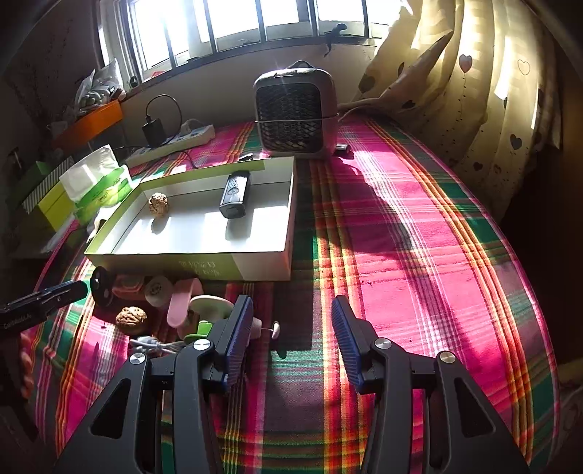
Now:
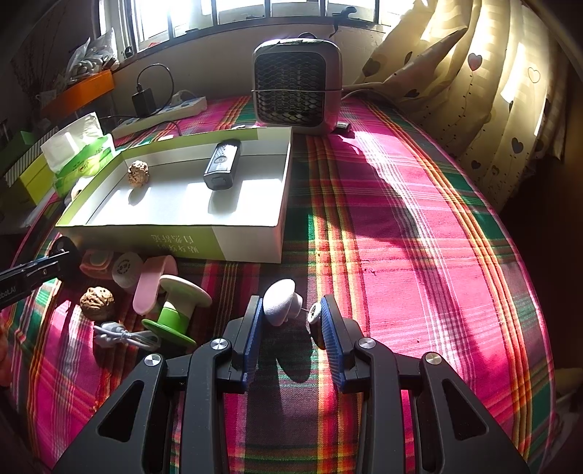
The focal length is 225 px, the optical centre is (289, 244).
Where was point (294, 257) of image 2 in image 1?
[301, 274]
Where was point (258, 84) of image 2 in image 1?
[260, 115]
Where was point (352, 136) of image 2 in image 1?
[352, 156]
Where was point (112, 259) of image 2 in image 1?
[144, 282]
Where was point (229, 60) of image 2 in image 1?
[231, 87]
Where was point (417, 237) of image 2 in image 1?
[410, 249]
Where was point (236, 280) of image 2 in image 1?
[254, 296]
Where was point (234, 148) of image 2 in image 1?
[244, 179]
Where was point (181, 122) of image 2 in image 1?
[192, 151]
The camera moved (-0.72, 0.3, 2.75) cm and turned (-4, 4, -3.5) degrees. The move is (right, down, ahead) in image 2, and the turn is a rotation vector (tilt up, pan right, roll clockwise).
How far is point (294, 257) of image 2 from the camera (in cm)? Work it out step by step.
In image 1: (301, 274)
Lens distortion: small
With the camera's turn undone = (301, 274) rotated by (4, -4, 3.5) degrees = (284, 258)
Shift in x = 284 - 294 = -10 px
Pixels from centre = 284 - 289 = -5 px
Depth = (focal length * move right - pixels from centre * move ahead) / shift = (225 * (-0.72) - (-5) * 2.75) / (-10) = (-162 - (-13.75)) / (-10) = -148.25 / (-10) = 14.8 cm
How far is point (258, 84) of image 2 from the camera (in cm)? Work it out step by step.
In image 1: (260, 115)
Lens distortion: too large to triangulate
Estimated depth: about 23.0 cm
